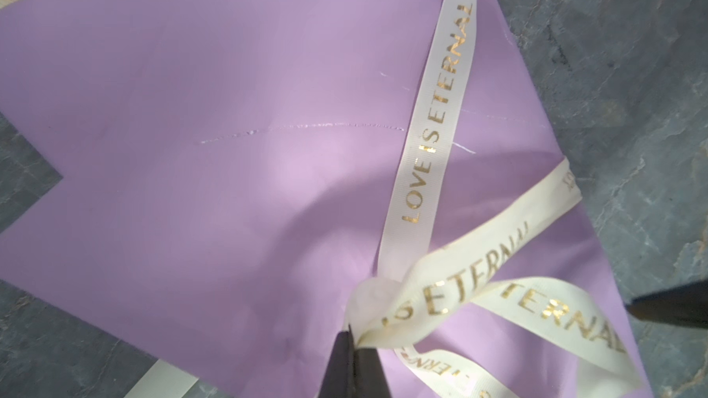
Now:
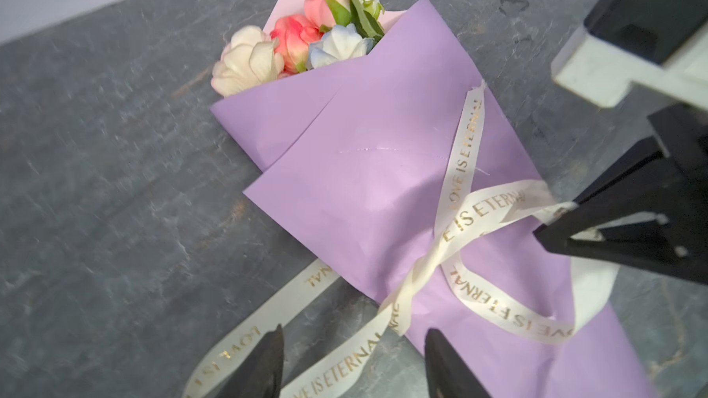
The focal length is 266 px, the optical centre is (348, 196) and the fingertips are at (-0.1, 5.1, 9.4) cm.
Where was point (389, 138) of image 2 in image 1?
[297, 101]
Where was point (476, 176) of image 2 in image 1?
[453, 157]
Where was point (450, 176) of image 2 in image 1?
[408, 162]
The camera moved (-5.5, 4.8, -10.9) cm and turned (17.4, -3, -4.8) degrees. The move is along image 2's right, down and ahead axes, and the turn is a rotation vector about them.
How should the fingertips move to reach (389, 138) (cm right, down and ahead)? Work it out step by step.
In image 1: (297, 101)
Lens distortion: small
Corrected for the turn = (297, 101) rotated by (-17.4, 3, 4.8) degrees = (318, 183)
Disparity in x = 318 - 389 = -71 px
Pixels from centre = 318 - 348 = -30 px
Depth = (focal length * move right - pixels from centre * move ahead) / disparity = (266 * (-5.5) - (-30) * (-10.9)) / (-71) = (-1463 - 327) / (-71) = -1790 / (-71) = 25.2 cm
Right of the camera: about 3.9 cm
Down from the camera: about -5.2 cm
From the fingertips = (right, down, depth) - fingertips = (3.9, -5.2, 25.2) - (-0.1, 5.1, 9.4) = (4.0, -10.3, 15.8) cm
Would closing now pinch that exact spot? no
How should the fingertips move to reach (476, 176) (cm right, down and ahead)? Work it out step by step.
In image 1: (453, 157)
Lens distortion: small
Corrected for the turn = (453, 157) rotated by (-17.4, 3, 4.8) degrees = (470, 248)
Disparity in y = 248 - 176 = 72 px
Pixels from centre = 248 - 196 = 52 px
Depth = (focal length * move down - pixels from centre * move ahead) / disparity = (266 * 4.8 - 52 * (-10.9)) / 72 = (1276.8 - (-566.8)) / 72 = 1843.6 / 72 = 25.6 cm
Right of the camera = (x - centre x) * depth / focal length = (476 - 348) * 25.6 / 266 = 12.3 cm
Down from the camera = (y - centre y) * depth / focal length = (176 - 196) * 25.6 / 266 = -1.9 cm
From the fingertips = (right, down, depth) - fingertips = (12.3, -1.9, 25.6) - (-0.1, 5.1, 9.4) = (12.4, -7.0, 16.2) cm
Would closing now pinch that exact spot? no
